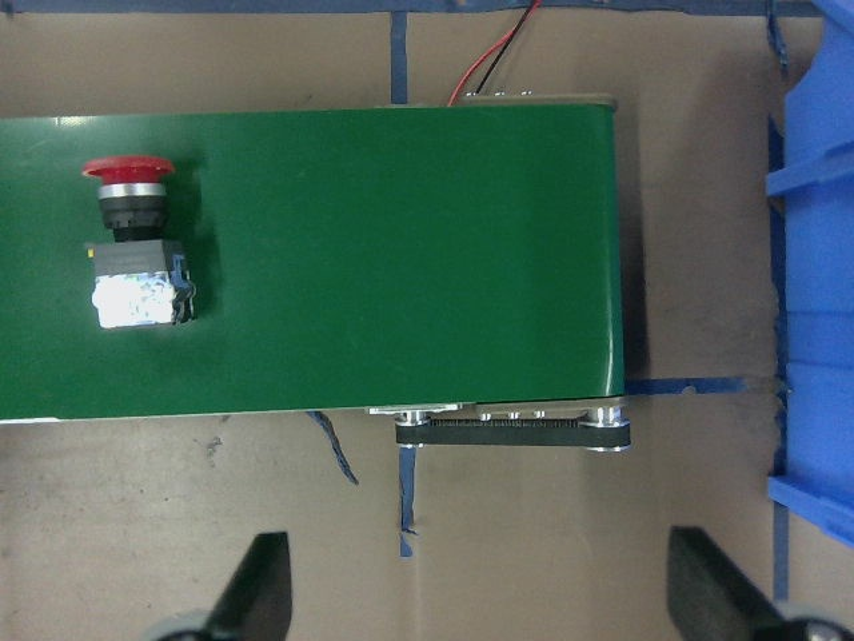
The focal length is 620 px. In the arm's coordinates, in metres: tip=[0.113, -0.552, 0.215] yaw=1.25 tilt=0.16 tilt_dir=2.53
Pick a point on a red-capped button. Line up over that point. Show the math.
Red-capped button: pixel (114, 170)
Where the gripper would land: (438, 440)
Offset right in the picture: about -0.150 m
Offset up in the picture: about 0.135 m
Picture right, in the arm's axes = (cos(yaw), sin(yaw)) = (cos(1.25), sin(1.25)) = (0.315, 0.949)
Picture up, in the arm's axes = (-sin(yaw), cos(yaw)) = (-0.949, 0.315)
Move = offset right * picture right + offset up * picture up = -0.150 * (0.315, 0.949) + 0.135 * (-0.949, 0.315) = (-0.175, -0.100) m
Goal = tip + move = (0.113, -0.552) + (-0.175, -0.100) = (-0.062, -0.652) m
Length of the move = sqrt((-0.175)^2 + (-0.100)^2) = 0.202 m
Already lined up (within 0.02 m)? 0.202 >= 0.02, so no
